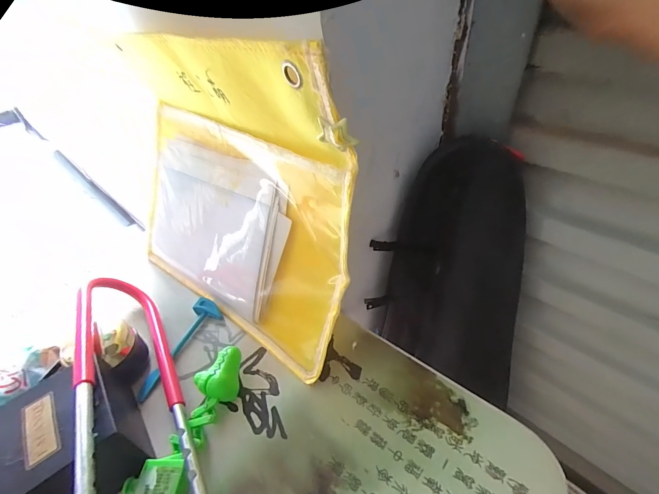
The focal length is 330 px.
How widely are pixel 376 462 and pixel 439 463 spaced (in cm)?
5.0

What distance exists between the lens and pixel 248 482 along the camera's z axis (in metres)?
0.27

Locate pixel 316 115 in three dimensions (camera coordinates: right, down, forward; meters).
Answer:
(-0.008, -0.082, 0.206)

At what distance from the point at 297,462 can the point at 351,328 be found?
0.437ft

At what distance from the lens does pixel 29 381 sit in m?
0.31

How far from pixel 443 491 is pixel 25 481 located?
11.40 inches

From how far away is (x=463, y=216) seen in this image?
0.36 meters

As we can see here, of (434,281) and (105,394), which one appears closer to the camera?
(105,394)

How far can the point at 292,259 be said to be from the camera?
33.2 cm

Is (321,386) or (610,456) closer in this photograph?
(321,386)

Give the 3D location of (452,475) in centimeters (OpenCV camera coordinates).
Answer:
(9.6, 17.8, 25.7)

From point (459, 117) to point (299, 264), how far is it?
232 millimetres

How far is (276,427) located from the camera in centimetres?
29.5

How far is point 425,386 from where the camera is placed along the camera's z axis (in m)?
0.31

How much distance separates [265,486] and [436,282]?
264 millimetres

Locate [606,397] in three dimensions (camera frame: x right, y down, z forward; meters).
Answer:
(0.375, 0.204, 0.448)

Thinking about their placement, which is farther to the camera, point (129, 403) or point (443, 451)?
point (129, 403)

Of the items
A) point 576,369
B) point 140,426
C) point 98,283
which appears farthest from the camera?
point 576,369

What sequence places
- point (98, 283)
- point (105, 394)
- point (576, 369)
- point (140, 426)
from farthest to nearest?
1. point (576, 369)
2. point (98, 283)
3. point (140, 426)
4. point (105, 394)

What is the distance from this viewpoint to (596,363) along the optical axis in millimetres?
432

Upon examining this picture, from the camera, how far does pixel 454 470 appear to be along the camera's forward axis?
0.26 metres

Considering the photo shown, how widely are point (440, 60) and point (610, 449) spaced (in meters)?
0.57

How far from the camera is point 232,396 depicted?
1.006 feet
